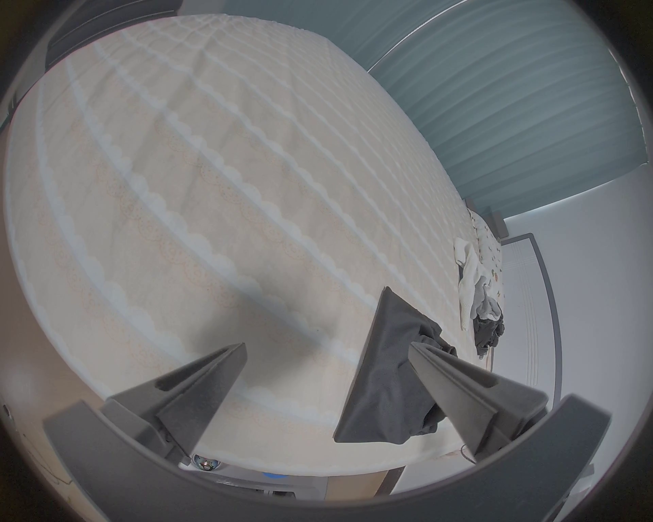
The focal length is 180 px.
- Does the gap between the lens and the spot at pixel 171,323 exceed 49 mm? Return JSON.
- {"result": true}
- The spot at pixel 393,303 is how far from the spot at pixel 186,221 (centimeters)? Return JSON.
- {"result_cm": 26}
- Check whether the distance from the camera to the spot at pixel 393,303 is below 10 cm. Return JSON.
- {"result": false}
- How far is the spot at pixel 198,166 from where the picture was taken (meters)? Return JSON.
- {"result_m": 0.14}
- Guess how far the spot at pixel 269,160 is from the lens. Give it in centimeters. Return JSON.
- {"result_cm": 19}
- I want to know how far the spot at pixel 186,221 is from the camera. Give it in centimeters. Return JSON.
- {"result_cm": 13}
